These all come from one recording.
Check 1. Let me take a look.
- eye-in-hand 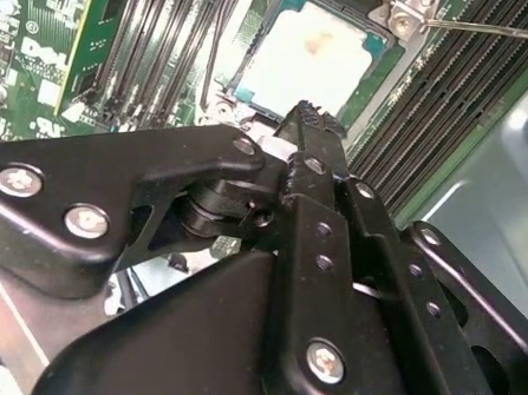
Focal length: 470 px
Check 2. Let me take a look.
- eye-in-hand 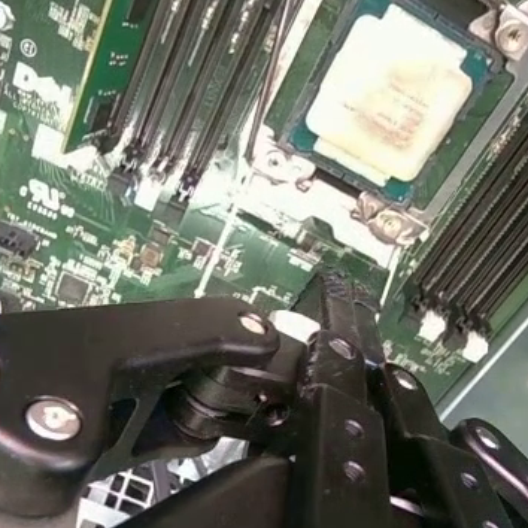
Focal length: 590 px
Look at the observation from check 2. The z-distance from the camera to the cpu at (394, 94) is 186 millimeters.
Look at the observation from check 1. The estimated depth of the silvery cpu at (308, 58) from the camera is 191 millimeters.
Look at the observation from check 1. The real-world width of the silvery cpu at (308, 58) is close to 45 millimeters.
